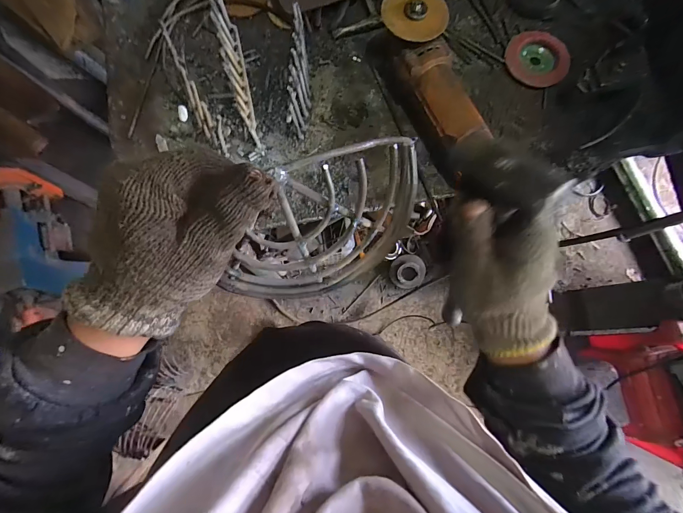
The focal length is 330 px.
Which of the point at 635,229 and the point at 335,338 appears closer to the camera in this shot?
the point at 335,338

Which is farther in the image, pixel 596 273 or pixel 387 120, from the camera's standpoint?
pixel 596 273

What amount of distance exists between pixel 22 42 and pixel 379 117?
1260 millimetres

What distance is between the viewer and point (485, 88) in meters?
0.501

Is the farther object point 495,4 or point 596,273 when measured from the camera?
point 596,273

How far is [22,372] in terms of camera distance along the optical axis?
0.191m

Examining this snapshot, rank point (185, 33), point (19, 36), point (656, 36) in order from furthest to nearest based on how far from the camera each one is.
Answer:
point (19, 36) → point (185, 33) → point (656, 36)

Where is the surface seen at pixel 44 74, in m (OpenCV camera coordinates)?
(-1.008, -0.617, 1.129)

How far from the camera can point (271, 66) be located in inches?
19.79

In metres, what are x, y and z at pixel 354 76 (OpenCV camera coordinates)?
(0.020, -0.273, 0.506)

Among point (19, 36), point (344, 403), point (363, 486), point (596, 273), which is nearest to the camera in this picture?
point (363, 486)

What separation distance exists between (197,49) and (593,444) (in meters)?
0.662

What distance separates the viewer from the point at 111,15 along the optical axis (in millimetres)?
508

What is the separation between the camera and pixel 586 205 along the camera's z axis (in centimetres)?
132.6

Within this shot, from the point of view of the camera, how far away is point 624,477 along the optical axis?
252 millimetres

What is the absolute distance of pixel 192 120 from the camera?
47.1cm

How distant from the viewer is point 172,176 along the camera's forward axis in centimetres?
18.0

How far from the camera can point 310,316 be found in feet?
4.281

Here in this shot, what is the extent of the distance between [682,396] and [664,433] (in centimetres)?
14.1

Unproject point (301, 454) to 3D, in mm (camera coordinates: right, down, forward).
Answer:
(-22, 112, 188)

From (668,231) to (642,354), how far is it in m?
0.524

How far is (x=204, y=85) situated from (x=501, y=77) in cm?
44.1

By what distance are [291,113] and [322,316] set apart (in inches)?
37.82
